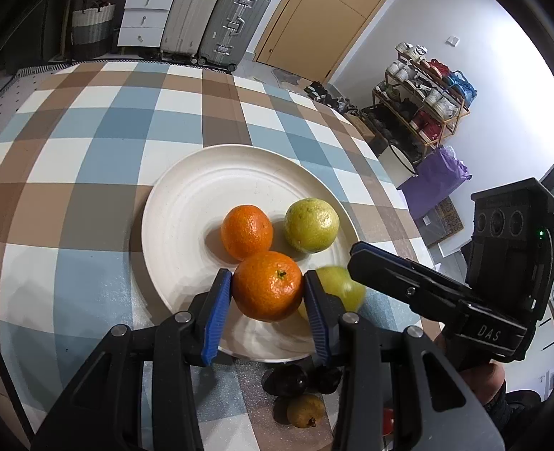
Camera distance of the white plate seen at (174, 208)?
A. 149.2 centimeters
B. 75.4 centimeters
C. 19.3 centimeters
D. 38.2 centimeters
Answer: C
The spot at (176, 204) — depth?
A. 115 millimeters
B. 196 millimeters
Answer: B
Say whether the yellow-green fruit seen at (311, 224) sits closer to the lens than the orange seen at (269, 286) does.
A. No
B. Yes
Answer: A
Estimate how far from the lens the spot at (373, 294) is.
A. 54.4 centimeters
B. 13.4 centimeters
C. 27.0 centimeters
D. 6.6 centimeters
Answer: C
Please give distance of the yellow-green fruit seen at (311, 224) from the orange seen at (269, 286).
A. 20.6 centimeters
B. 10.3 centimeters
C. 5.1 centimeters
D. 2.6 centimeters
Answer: B
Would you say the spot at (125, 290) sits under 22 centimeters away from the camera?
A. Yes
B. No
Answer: A
